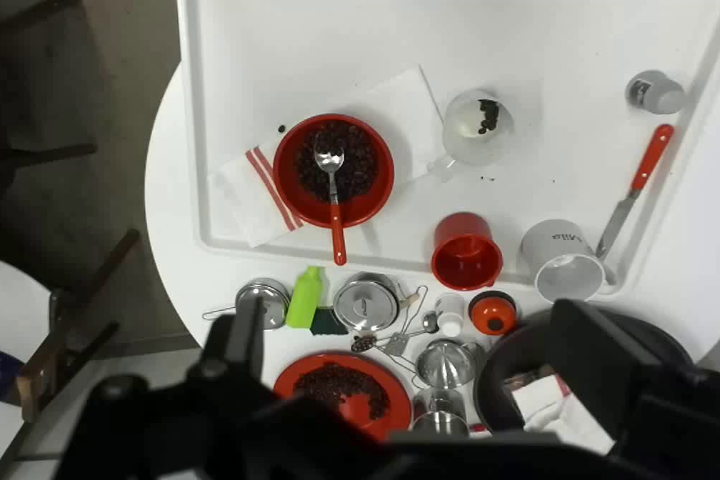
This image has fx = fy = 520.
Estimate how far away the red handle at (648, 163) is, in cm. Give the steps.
Physical span ≈ 8.8 cm
Edge pixels: (635, 190), (668, 124)
Apparent span = √((668 − 635)² + (190 − 124)²) = 74 px
Depth = focal length × physical span / apparent span = 520 × 8.8 / 74 = 61.8 cm
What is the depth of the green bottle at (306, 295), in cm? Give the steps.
Physical span ≈ 10.6 cm
Edge pixels: (298, 327), (314, 266)
Apparent span = √((314 − 298)² + (327 − 266)²) = 63 px
Depth = focal length × physical span / apparent span = 520 × 10.6 / 63 = 87.5 cm
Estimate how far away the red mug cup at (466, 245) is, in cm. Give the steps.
Physical span ≈ 11.2 cm
Edge pixels: (466, 212), (466, 290)
Apparent span = 290 − 212 = 78 px
Depth = focal length × physical span / apparent span = 520 × 11.2 / 78 = 74.7 cm
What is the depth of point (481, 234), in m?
0.699
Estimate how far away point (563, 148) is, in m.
0.692
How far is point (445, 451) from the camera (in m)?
0.094
